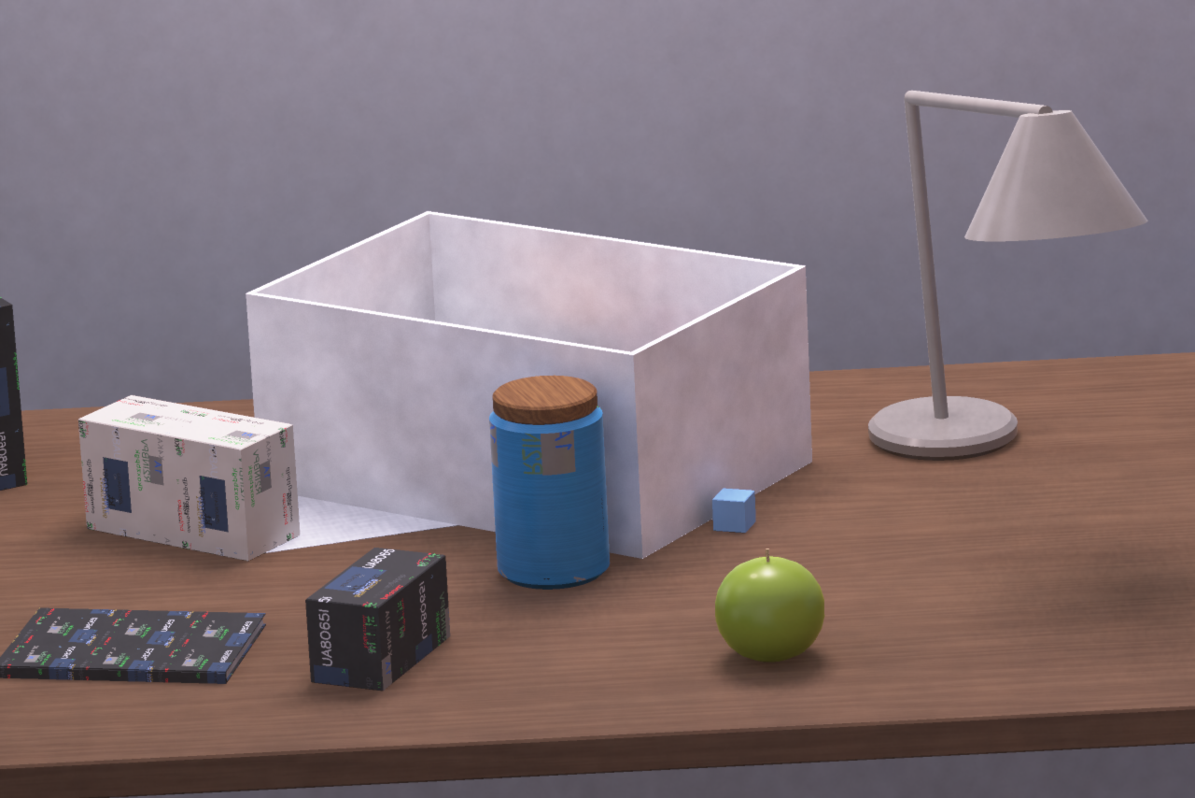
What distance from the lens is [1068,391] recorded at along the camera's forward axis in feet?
15.218

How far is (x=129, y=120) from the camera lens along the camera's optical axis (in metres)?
4.896

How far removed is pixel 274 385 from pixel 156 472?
5.87 inches

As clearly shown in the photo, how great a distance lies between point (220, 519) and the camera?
170.49 inches

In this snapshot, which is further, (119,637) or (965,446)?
(965,446)

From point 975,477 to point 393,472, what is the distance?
1.568 ft

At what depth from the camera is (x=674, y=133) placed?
16.108ft

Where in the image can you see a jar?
[549,482]

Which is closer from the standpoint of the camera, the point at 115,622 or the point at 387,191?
the point at 115,622

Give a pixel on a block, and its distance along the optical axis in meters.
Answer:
(734, 510), 4.334 meters

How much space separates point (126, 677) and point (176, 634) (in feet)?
0.253

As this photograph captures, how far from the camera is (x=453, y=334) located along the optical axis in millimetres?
4332

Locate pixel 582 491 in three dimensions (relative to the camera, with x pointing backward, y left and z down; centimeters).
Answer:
(-421.3, 1.2, 7.2)

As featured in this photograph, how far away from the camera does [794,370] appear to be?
445.1 centimetres

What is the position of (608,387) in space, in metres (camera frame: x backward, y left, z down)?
(-4.261, -0.008, -0.009)

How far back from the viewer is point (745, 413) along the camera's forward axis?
4393 mm

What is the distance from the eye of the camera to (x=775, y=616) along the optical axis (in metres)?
4.022

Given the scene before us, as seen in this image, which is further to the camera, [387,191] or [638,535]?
[387,191]

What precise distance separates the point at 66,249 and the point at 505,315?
515 millimetres
